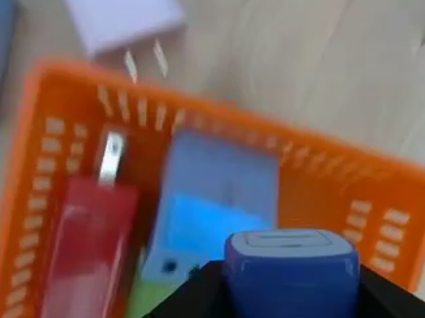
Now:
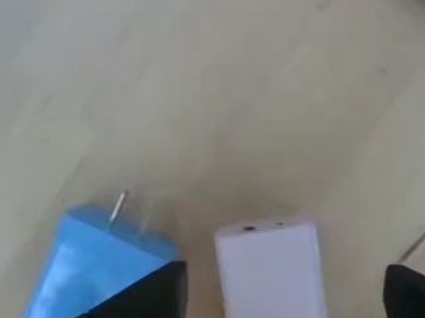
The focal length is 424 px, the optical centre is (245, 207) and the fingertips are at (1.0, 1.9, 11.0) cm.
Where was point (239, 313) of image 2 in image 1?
[93, 12]
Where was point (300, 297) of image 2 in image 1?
out of view
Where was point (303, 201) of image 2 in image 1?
out of view
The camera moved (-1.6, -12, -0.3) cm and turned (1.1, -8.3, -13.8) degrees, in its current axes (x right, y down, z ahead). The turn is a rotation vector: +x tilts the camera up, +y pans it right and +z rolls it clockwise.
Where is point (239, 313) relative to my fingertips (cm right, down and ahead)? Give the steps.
Match in image 1: (93, 12)
Lens distortion: small
Corrected for the turn = (93, 12) rotated by (-1.1, 8.3, 13.8) degrees = (207, 6)
Shift in y = 6 - 313 = -307 px
Pixels from centre = 6 - 207 = -201 px
Depth = (focal length * move down - pixels from centre * move ahead) / shift = (424 * (-12) - (-201) * (-0.3)) / (-307) = (-5088 - 60.3) / (-307) = -5148.3 / (-307) = 16.8 cm
Right of the camera = (x - centre x) * depth / focal length = (239 - 245) * 16.8 / 424 = -0.2 cm
Down from the camera = (y - centre y) * depth / focal length = (313 - 207) * 16.8 / 424 = 4.2 cm
Offset = (right, down, depth) - fingertips = (-0.2, 4.2, 16.8) - (1.0, 1.9, 11.0) = (-1.2, 2.3, 5.8) cm
If I closed now, would that point be between the fingertips? no
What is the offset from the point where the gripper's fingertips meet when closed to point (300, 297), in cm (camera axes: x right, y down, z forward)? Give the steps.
Match in image 1: out of view, so can't triangulate
Depth by eye: about 16.7 cm
Right of the camera = (x - centre x) * depth / focal length = (300 - 245) * 16.7 / 424 = 2.2 cm
Down from the camera = (y - centre y) * depth / focal length = (297 - 207) * 16.7 / 424 = 3.5 cm
Offset = (right, down, depth) - fingertips = (2.2, 3.5, 16.7) - (1.0, 1.9, 11.0) = (1.2, 1.6, 5.7) cm
If I closed now, would that point be between the fingertips? no
